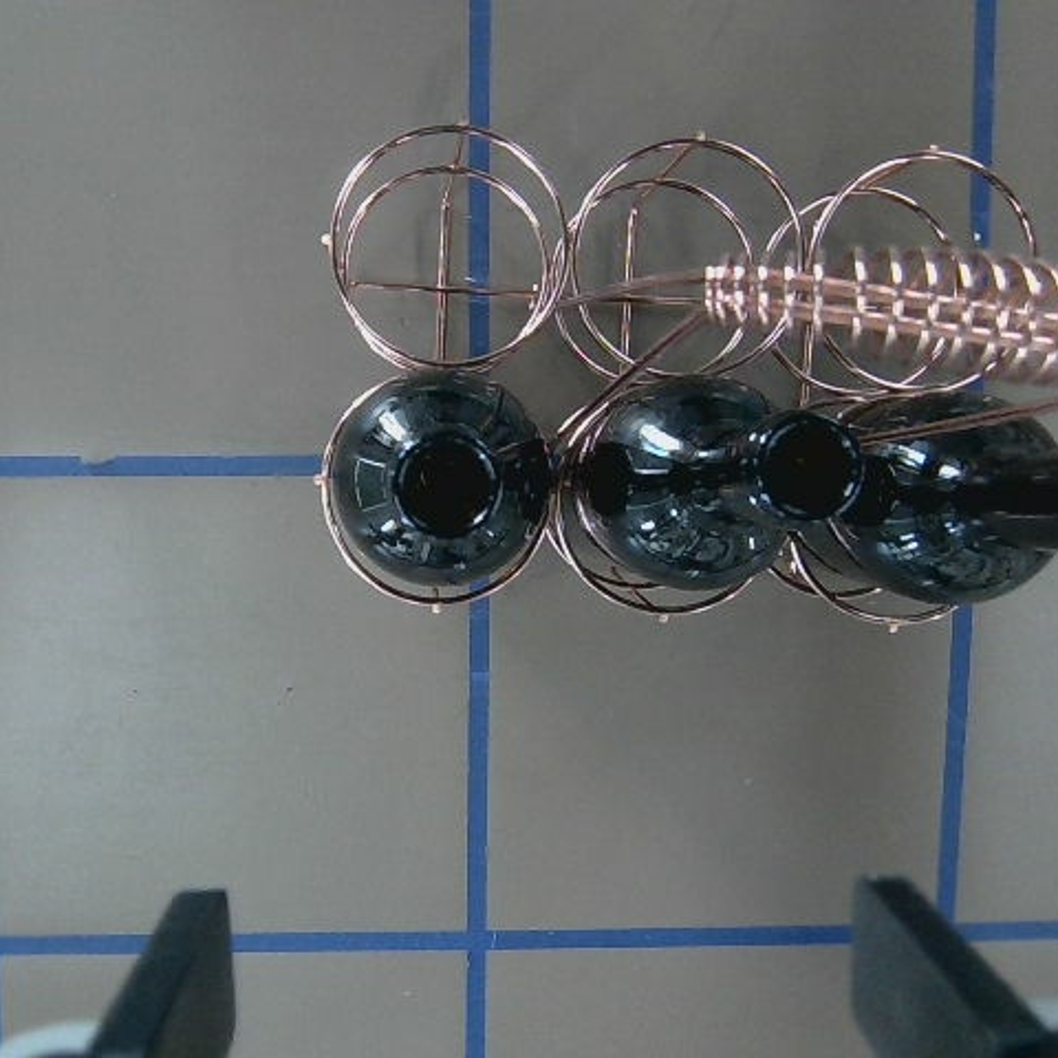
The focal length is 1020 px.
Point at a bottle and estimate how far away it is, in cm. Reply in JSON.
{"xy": [437, 461], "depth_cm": 23.5}
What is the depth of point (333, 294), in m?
0.48
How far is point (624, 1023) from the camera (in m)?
0.52
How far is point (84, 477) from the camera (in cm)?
48.4
